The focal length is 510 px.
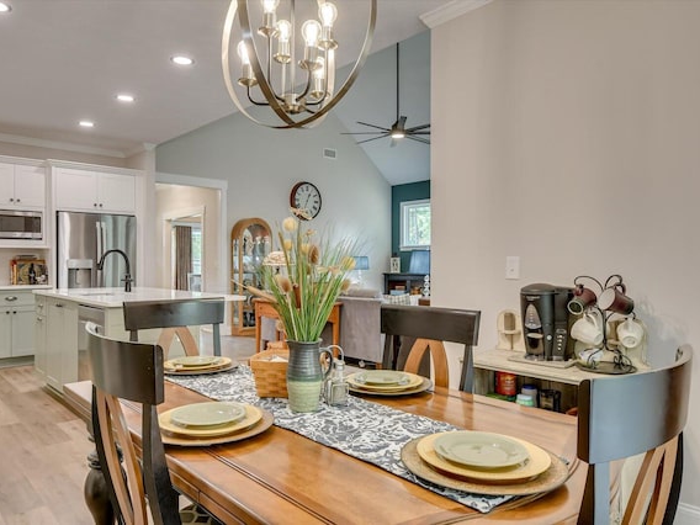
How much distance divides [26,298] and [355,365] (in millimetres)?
3712

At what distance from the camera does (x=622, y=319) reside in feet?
7.30

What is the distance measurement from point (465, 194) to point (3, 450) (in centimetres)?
320

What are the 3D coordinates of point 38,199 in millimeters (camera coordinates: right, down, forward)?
(-3558, -726, 5850)

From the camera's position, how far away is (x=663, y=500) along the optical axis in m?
0.92

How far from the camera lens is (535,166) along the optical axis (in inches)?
104

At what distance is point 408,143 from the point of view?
30.6 ft

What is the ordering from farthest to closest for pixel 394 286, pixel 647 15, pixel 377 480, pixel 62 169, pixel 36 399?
pixel 394 286
pixel 62 169
pixel 36 399
pixel 647 15
pixel 377 480

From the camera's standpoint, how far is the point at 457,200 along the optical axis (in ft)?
9.81

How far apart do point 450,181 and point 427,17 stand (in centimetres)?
100

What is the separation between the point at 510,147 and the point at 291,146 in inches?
253

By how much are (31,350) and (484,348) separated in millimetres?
5101

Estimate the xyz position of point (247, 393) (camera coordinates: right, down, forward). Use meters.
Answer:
(-0.33, 0.42, 1.65)

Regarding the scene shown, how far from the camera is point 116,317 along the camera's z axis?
3.62m

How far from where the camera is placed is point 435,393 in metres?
1.68

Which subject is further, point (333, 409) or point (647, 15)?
point (647, 15)

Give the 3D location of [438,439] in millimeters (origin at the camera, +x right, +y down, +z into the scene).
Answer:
(195, 392, 1139)

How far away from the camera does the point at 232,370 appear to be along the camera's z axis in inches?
78.2

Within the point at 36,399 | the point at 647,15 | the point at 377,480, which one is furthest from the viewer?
the point at 36,399

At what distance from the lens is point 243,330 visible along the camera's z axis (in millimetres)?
7860

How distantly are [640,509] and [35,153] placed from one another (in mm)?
6993

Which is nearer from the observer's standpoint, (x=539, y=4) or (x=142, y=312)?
(x=142, y=312)

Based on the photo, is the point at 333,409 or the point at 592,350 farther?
the point at 592,350
